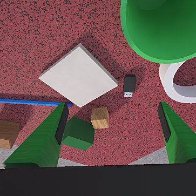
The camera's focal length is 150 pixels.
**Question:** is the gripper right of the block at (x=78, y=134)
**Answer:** Yes

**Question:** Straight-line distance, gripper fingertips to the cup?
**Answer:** 4.1 in

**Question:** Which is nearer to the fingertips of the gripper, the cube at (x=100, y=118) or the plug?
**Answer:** The plug

